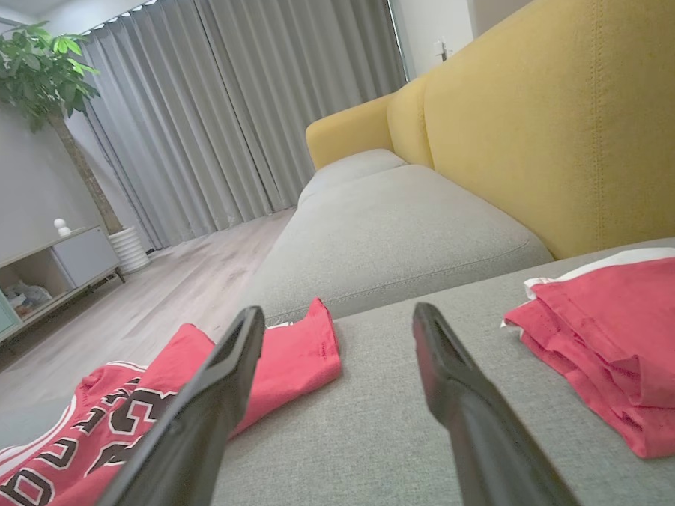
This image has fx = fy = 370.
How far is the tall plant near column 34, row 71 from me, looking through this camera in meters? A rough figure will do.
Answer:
2.6m
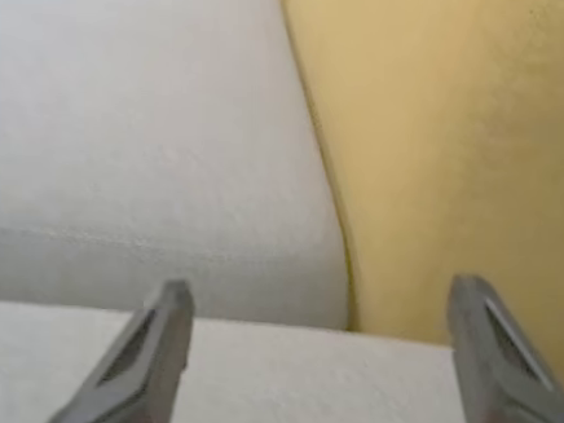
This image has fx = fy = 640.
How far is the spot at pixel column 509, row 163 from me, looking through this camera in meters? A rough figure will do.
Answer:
0.4m
